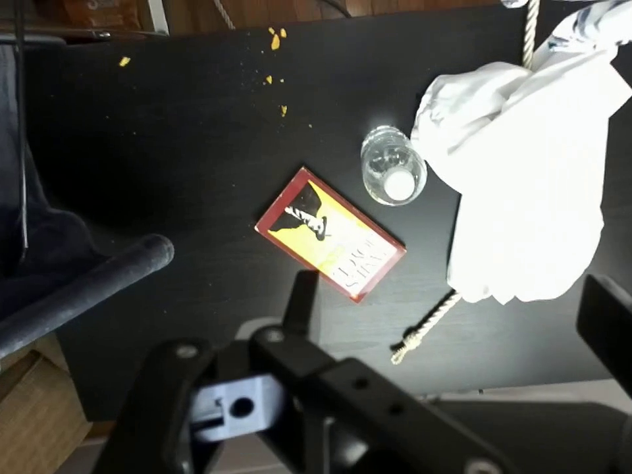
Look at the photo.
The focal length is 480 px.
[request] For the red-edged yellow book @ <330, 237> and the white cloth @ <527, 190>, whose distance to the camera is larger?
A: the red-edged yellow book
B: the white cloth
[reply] A
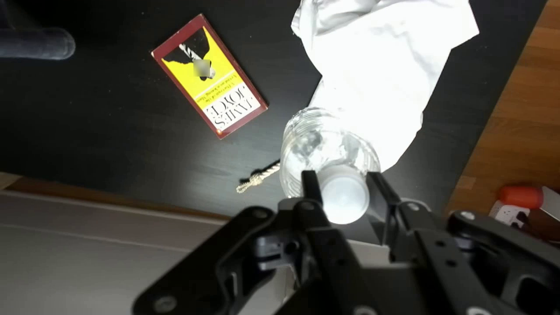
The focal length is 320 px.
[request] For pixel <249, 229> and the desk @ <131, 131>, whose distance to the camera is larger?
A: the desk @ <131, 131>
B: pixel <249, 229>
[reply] A
